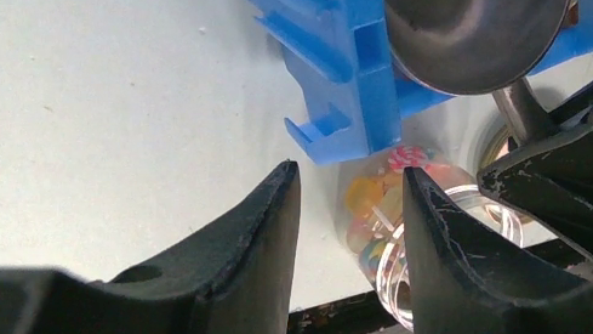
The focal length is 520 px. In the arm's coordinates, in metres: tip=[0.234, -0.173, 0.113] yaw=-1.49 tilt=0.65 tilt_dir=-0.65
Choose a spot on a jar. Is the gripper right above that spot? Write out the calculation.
Jar: at (369, 225)
Going straight down, the gripper lands at: (243, 67)
Offset right in the image ~ 0.053 m
Offset up in the image ~ -0.088 m
Image right, in the arm's axes = (cos(yaw), sin(yaw)) = (cos(-1.49), sin(-1.49)) = (0.081, -0.997)
Image up, in the arm's axes = (-sin(yaw), cos(yaw)) = (0.997, 0.081)
Move = offset right * image right + offset up * image up = 0.053 * (0.081, -0.997) + (-0.088) * (0.997, 0.081) = (-0.083, -0.060) m
Target = tip + move = (0.234, -0.173) + (-0.083, -0.060) = (0.151, -0.233) m
Distance to move = sqrt((-0.083)**2 + (-0.060)**2) = 0.102 m
Lined up (within 0.02 m)? 0.102 >= 0.02, so no
